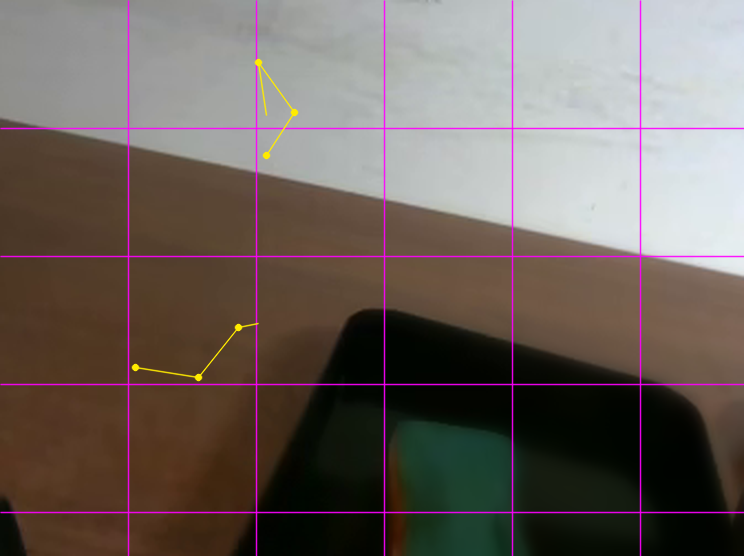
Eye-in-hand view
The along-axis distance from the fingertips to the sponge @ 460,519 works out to 14.9 cm.
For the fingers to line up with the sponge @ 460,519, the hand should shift 3.2 cm to the right.
